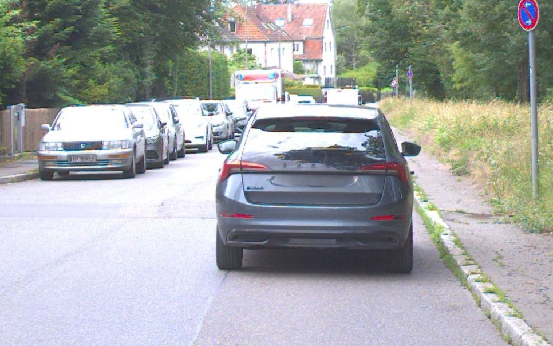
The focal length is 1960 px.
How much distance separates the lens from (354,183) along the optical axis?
16.1 meters

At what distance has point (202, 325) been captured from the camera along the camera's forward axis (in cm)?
1327

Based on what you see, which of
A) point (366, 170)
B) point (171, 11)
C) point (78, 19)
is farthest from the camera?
point (171, 11)

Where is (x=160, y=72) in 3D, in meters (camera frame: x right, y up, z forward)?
(-4.15, 3.56, 69.89)

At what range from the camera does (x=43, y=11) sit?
50825 millimetres

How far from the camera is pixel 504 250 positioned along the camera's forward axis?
63.2ft

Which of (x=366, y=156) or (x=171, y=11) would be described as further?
(x=171, y=11)

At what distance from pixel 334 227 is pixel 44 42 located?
114ft

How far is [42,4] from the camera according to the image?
50.0m

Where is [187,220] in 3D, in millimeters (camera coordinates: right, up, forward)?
(-1095, -576, 24200)

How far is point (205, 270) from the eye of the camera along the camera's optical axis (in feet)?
57.3

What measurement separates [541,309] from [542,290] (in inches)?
54.2

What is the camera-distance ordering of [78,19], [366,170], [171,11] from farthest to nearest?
[171,11], [78,19], [366,170]

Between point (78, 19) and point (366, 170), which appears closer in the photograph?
point (366, 170)

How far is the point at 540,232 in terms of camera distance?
21.3 meters

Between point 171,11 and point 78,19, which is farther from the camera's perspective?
point 171,11

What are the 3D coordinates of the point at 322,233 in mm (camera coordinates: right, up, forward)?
(369, -485, 15944)

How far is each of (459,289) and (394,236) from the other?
695 mm

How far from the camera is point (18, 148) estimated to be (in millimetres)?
42947

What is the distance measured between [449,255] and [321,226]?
3.81 meters

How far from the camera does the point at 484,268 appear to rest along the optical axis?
16915mm

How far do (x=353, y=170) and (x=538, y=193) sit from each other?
32.5 feet

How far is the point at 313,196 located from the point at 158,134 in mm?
23029
